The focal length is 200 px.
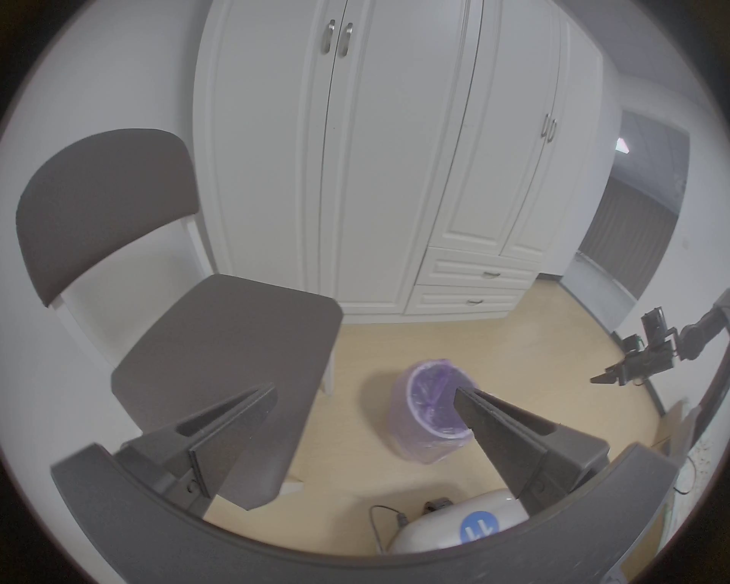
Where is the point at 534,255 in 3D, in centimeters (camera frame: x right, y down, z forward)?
(91.0, -19.9, 83.9)

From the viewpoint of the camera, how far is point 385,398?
2.260ft

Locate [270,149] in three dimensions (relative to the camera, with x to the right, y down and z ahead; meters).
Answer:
(-0.262, -0.400, 0.441)

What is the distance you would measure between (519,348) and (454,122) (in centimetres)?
119.0

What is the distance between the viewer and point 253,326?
33.0cm

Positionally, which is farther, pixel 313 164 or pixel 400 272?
pixel 400 272

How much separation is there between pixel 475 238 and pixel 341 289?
59.3cm

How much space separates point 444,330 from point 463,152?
0.84 metres

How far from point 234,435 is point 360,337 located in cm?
87.2

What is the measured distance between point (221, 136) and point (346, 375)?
0.91 m

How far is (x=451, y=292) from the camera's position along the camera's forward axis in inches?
35.81

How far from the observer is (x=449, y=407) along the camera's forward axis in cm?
54.5

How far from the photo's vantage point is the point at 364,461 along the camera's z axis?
19.78 inches

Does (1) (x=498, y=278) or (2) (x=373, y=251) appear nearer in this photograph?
(2) (x=373, y=251)

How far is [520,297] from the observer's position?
3.436 ft

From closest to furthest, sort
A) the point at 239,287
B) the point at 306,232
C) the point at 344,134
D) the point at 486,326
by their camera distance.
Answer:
the point at 239,287 < the point at 344,134 < the point at 306,232 < the point at 486,326

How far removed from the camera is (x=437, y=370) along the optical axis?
559 mm

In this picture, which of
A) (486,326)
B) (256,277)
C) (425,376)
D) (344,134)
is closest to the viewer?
(344,134)

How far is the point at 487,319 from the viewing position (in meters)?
1.14

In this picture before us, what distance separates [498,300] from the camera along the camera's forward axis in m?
1.02

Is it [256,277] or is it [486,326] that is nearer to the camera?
[256,277]

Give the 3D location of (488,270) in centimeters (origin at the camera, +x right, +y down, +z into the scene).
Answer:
(59.6, -10.8, 84.8)

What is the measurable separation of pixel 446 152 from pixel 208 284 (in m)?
0.77
